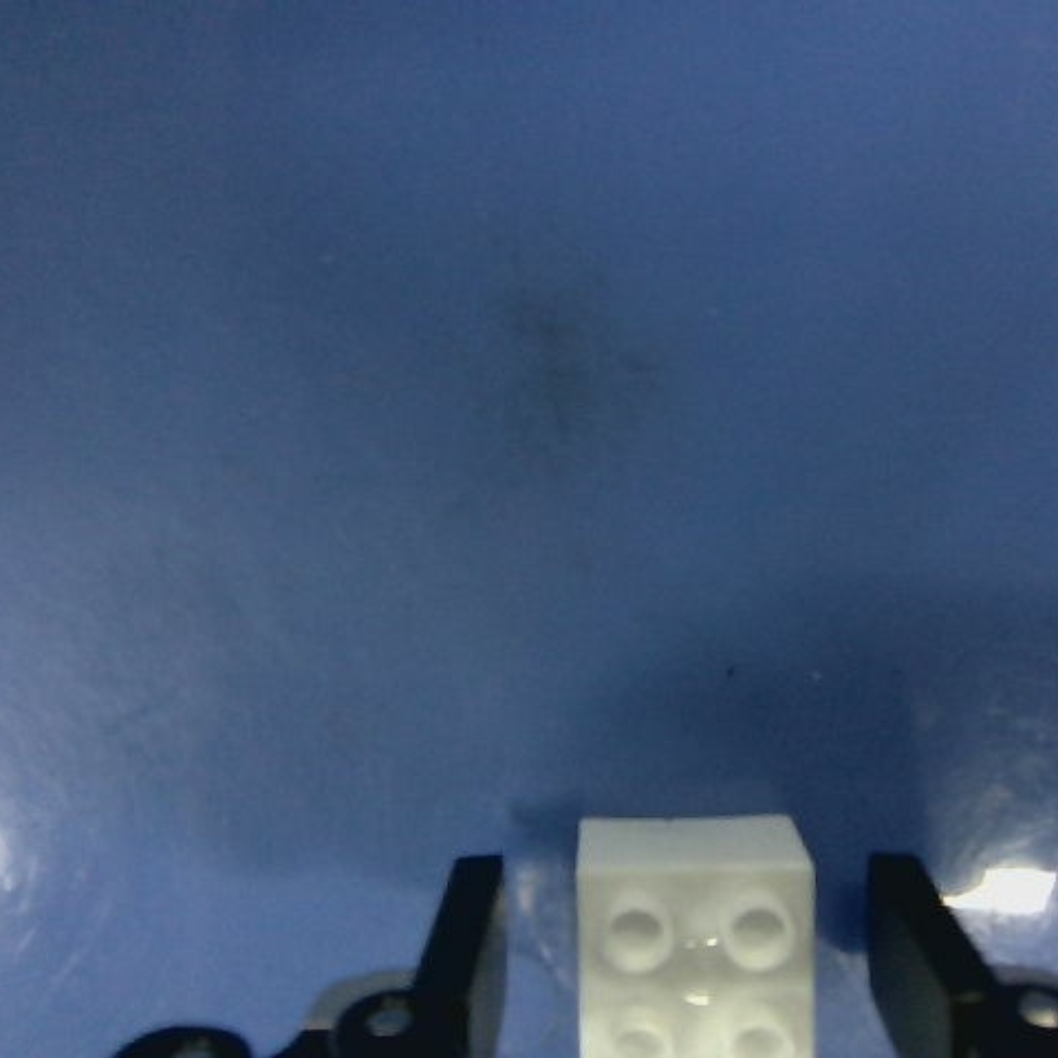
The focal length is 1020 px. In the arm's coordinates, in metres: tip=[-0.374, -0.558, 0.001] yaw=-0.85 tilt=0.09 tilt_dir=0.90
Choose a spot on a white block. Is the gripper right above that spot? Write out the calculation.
White block: at (695, 909)
Spot straight below the gripper: (695, 899)
Gap right in the image ≈ -0.001 m
Gap up in the image ≈ 0.002 m
Image right, in the arm's axes = (cos(yaw), sin(yaw)) = (cos(-0.85), sin(-0.85)) = (0.660, -0.751)
Image up, in the arm's axes = (-sin(yaw), cos(yaw)) = (0.751, 0.660)
Move = gap right · image right + gap up · image up = -0.001 · (0.660, -0.751) + 0.002 · (0.751, 0.660) = (0.001, 0.002) m
Goal = tip + move = (-0.374, -0.558) + (0.001, 0.002) = (-0.373, -0.556) m
Length of the move = √(0.001² + 0.002²) = 0.002 m
Lined up (within 0.02 m)? 0.002 < 0.02, so yes
